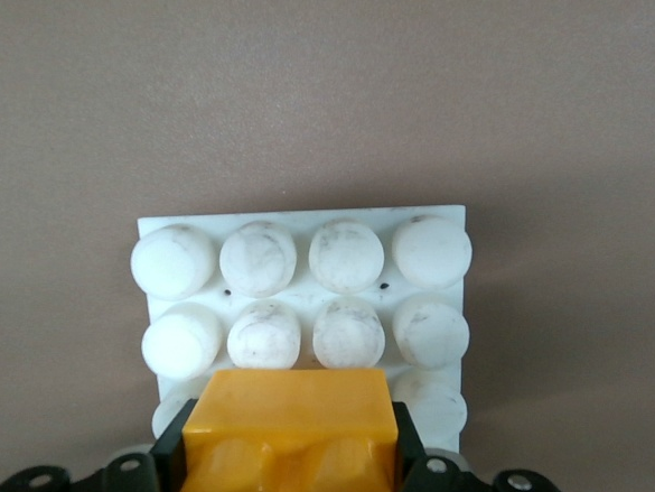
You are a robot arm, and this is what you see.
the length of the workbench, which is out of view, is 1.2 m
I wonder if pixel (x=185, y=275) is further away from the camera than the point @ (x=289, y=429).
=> Yes.
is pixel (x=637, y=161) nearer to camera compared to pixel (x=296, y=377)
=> No.
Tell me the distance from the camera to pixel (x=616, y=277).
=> Looks like 0.185 m.
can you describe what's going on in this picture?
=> a white board covered in rows of rounded white knobs sits against a plain brown surface. part of the gripper, an orange-yellow piece with black parts on either side, covers the bottom of the view and hides some of the knobs.
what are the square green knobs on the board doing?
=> the knobs are actually round and white, and they're just sitting in rows on the board.
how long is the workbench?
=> 1.2 m
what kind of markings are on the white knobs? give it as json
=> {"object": "white knobs", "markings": "faint grey smudges and scuffs"}
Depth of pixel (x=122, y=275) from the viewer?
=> 0.179 m.
